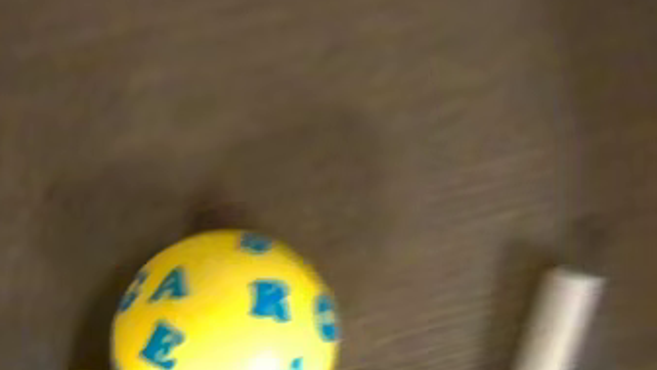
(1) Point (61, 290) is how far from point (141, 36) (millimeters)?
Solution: ~96 millimetres
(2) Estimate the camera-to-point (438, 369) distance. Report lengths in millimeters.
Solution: Point (438, 369) sits about 220 millimetres away.
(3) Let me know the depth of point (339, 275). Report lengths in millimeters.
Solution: Point (339, 275) sits about 223 millimetres away.
